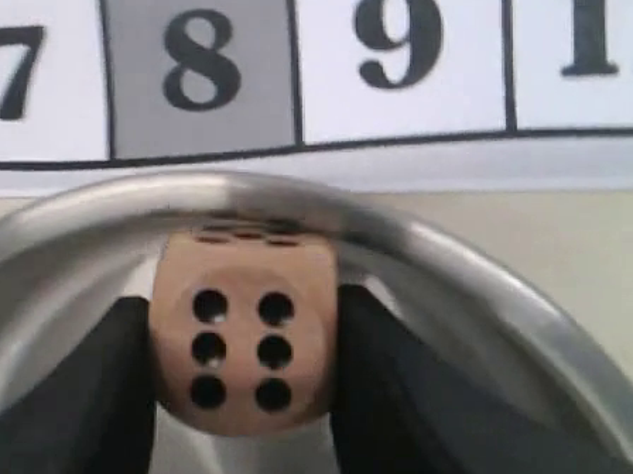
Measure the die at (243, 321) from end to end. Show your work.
Physical size ≈ 3.5 cm
Edges: (243, 226), (243, 435)
Apparent size = 435 − 226 = 209 px
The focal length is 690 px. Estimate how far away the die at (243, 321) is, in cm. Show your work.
Distance = focal length × physical size ÷ apparent size = 690 × 3.5 ÷ 209 = 11.6 cm
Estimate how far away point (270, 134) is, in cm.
16.5
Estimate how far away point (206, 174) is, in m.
0.129
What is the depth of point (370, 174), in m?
0.161
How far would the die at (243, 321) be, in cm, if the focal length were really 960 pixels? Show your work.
Distance = focal length × physical size ÷ apparent size = 960 × 3.5 ÷ 209 = 16.1 cm
